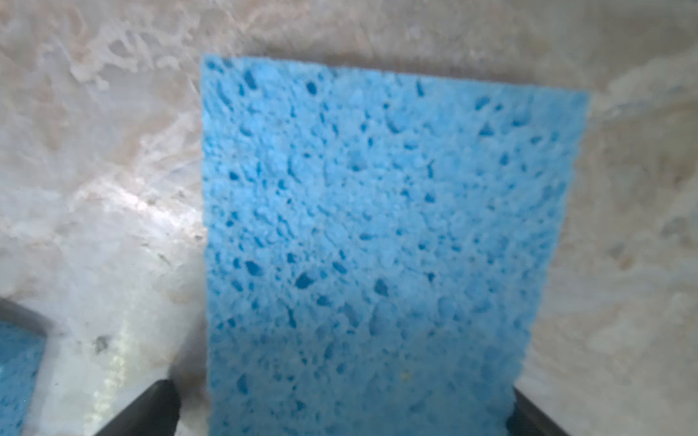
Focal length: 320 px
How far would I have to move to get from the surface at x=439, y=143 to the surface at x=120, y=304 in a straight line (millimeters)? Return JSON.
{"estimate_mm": 92}
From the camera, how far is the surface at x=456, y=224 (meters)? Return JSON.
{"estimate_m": 0.070}
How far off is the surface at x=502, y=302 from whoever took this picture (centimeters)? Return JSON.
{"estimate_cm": 7.5}
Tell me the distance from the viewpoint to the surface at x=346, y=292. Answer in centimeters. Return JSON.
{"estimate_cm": 7.2}
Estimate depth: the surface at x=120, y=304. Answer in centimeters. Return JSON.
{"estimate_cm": 8.7}
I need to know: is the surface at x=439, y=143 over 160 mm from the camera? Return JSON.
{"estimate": false}
